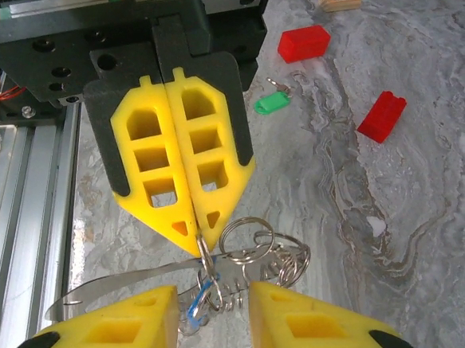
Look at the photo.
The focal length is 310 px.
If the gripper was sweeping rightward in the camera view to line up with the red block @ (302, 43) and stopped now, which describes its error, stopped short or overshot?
stopped short

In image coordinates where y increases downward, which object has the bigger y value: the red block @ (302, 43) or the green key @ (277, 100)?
the green key

